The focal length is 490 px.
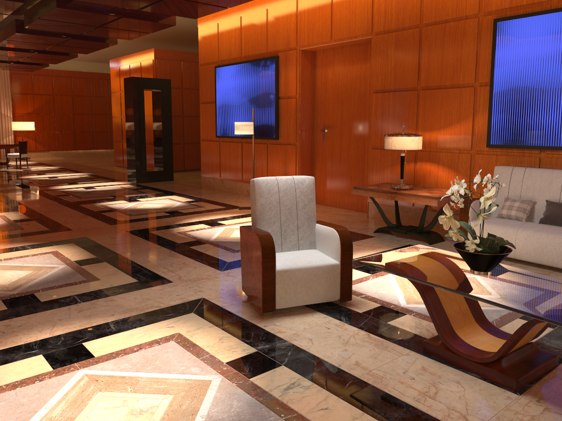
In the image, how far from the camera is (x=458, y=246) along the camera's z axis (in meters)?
3.06

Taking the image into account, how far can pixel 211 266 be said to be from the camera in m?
4.81

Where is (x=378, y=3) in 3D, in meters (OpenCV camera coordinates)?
(1.36, -2.61, 6.77)

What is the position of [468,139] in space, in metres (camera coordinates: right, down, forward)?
(2.28, -0.63, 5.92)

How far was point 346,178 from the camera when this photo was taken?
800cm

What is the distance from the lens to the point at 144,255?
5190 millimetres

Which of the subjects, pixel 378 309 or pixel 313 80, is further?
pixel 313 80

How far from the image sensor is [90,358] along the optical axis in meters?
2.90

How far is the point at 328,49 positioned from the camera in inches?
318

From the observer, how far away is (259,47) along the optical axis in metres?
8.86

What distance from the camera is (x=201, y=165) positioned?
35.4ft

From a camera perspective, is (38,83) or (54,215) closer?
(54,215)

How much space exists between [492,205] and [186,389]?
4.16 m

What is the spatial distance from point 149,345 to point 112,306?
31.9 inches

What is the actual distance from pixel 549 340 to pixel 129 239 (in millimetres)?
4550

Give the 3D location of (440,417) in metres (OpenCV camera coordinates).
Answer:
(0.76, 1.08, 2.32)

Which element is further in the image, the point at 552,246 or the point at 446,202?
the point at 446,202

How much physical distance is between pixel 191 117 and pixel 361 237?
966 centimetres

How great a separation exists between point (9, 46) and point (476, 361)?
1275 cm

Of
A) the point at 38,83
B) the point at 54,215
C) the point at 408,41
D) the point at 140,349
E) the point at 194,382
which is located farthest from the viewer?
the point at 38,83

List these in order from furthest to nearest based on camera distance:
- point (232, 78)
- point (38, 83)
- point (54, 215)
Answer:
point (38, 83) → point (232, 78) → point (54, 215)

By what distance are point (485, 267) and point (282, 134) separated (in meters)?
6.00

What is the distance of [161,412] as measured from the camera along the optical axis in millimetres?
2357
